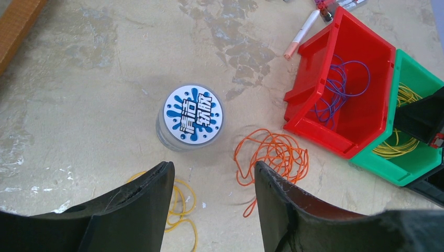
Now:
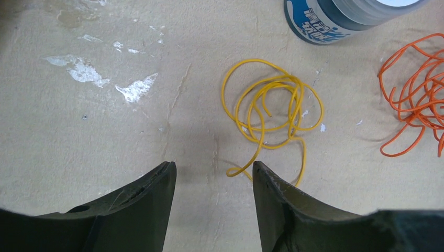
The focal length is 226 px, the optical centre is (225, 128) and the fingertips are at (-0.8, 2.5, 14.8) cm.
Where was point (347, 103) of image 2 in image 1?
[217, 183]
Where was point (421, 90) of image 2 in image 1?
[267, 160]
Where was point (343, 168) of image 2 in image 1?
[227, 229]
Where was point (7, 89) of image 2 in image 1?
out of view
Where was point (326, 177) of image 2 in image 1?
[216, 240]
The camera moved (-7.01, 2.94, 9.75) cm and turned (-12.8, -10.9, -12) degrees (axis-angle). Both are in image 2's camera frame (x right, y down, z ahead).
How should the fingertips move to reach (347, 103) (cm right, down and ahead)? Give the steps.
Match in image 1: (217, 183)
Lens distortion: small
Corrected for the turn = (217, 183) rotated by (12.8, 10.9, 12) degrees = (254, 134)
Parallax in x = 254 - 347 = -93 px
Pixels from centre = 254 - 225 = 29 px
Depth = (focal length * move right - pixels from centre * move ahead) / parallax = (226 * (-7.01) - 29 * 9.75) / (-93) = (-1584.26 - 282.75) / (-93) = -1867.01 / (-93) = 20.1 cm
Right of the camera = (x - centre x) * depth / focal length = (347 - 225) * 20.1 / 226 = 10.9 cm
Down from the camera = (y - centre y) * depth / focal length = (103 - 128) * 20.1 / 226 = -2.2 cm
Offset = (right, down, depth) - fingertips = (10.9, -2.2, 20.1) - (-0.8, 2.5, 14.8) = (11.7, -4.7, 5.3) cm
Between the fingers? no
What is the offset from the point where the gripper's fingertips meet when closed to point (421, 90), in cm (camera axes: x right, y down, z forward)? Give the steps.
Match in image 1: (267, 160)
Lens distortion: small
Corrected for the turn = (267, 160) rotated by (12.8, 10.9, 12) degrees = (310, 123)
Parallax in x = 310 - 421 = -111 px
Pixels from centre = 310 - 225 = 85 px
Depth = (focal length * move right - pixels from centre * move ahead) / parallax = (226 * (-7.01) - 85 * 9.75) / (-111) = (-1584.26 - 828.75) / (-111) = -2413.01 / (-111) = 21.7 cm
Right of the camera: about 19.1 cm
Down from the camera: about -3.7 cm
Offset = (right, down, depth) - fingertips = (19.1, -3.7, 21.7) - (-0.8, 2.5, 14.8) = (19.9, -6.2, 6.9) cm
Between the fingers? no
